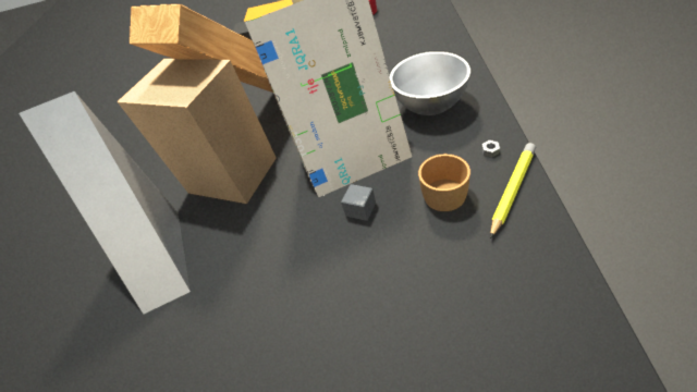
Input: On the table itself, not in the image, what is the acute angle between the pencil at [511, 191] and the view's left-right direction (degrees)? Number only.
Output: 58
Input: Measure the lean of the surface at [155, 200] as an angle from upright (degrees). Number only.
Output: 0
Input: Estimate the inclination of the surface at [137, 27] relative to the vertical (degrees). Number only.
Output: 46
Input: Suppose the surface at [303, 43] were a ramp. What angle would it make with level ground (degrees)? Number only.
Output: 68
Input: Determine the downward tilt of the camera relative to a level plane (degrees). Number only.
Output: 48
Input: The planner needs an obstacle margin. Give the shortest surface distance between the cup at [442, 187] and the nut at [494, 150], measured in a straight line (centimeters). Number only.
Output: 4.7
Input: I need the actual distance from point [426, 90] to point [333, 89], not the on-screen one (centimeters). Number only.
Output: 16.6
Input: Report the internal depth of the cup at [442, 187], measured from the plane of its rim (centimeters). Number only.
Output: 3.2
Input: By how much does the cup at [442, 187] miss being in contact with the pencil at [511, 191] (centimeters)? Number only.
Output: 3.1
